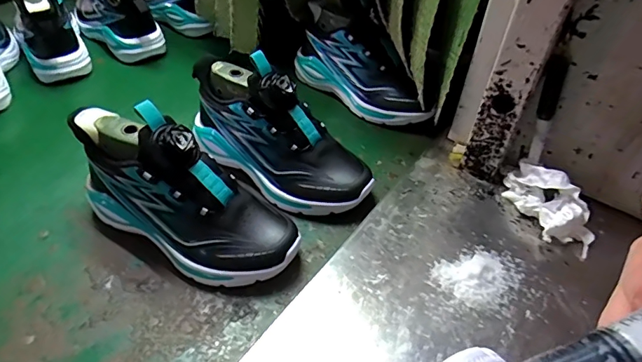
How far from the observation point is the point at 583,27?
1.329 ft

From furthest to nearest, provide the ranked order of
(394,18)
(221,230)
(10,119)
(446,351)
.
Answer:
(10,119) > (394,18) > (221,230) > (446,351)

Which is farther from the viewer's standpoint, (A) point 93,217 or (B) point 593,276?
(A) point 93,217

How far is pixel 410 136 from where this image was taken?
0.595m

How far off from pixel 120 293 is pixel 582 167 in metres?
0.478

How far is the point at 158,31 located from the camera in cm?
70.3

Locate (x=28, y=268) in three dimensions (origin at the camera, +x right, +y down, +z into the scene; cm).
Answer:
(-27.9, 8.3, 43.1)

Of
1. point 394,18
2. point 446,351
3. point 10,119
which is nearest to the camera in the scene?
point 446,351

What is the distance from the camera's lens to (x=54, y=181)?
506 mm

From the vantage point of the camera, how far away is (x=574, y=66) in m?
0.426

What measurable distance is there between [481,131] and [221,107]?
28.0cm

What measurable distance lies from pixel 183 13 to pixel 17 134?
0.328 m

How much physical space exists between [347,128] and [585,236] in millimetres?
314

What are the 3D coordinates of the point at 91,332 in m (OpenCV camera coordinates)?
(-0.195, 0.128, 0.384)

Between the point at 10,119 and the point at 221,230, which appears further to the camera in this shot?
the point at 10,119

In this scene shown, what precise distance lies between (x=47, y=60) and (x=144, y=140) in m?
0.364

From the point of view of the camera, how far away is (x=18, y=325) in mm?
387

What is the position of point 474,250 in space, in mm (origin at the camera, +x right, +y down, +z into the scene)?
(146, 66, 430)

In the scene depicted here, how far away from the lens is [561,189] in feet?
1.456

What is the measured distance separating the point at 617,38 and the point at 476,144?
0.156 m

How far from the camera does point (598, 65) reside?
41.5 cm

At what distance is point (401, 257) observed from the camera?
0.419 m

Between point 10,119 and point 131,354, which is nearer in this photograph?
point 131,354
